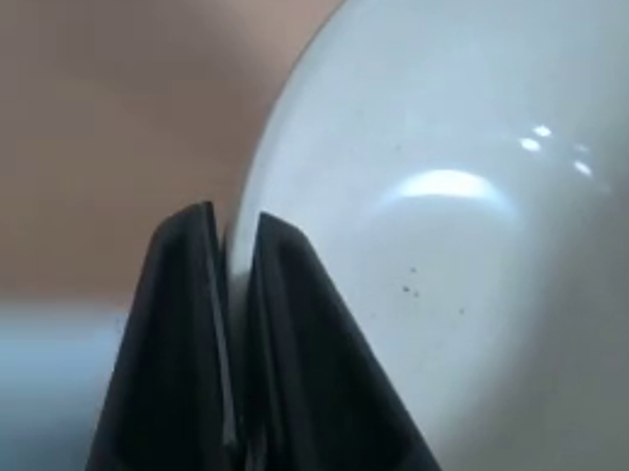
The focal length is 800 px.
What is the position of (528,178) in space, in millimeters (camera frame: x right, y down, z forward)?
(47, -13, 192)

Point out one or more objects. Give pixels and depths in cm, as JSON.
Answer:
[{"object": "deep cream ceramic bowl", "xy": [613, 265], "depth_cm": 19.5}]

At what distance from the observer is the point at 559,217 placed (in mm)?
195

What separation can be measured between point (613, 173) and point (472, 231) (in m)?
0.034

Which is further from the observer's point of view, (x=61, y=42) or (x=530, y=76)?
(x=61, y=42)

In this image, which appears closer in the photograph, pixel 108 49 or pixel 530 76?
pixel 530 76

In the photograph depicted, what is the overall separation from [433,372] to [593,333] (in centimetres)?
3.9

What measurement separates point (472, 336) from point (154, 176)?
102 millimetres

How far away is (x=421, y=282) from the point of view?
184 mm

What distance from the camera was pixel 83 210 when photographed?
22.1 cm

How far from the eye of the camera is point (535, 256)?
0.195 m

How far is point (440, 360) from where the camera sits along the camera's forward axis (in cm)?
18.6

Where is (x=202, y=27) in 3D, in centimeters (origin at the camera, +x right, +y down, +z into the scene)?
(-3.6, -6.6, 25.4)

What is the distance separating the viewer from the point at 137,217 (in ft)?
0.752

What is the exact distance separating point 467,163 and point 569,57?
0.029 metres

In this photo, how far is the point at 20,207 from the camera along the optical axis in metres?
0.211

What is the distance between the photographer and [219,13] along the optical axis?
0.258m
